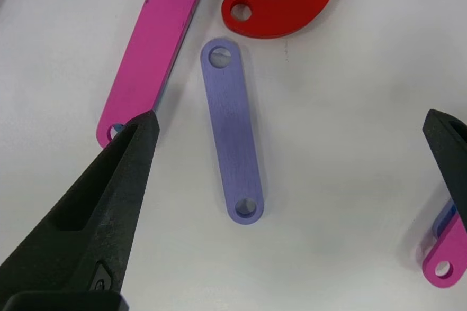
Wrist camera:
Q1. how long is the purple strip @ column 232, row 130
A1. 8.8 centimetres.

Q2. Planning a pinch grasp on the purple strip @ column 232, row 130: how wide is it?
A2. 1.9 centimetres.

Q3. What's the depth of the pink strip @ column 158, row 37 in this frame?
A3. 14.8 centimetres.

